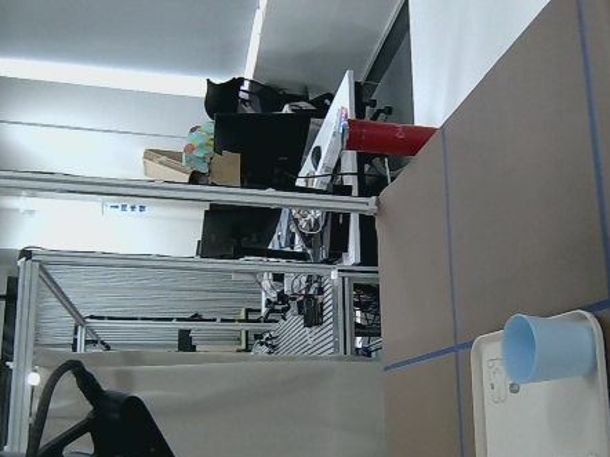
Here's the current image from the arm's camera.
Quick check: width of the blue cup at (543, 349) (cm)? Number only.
6.5
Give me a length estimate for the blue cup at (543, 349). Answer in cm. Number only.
9.9
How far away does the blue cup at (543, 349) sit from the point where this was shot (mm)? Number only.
676
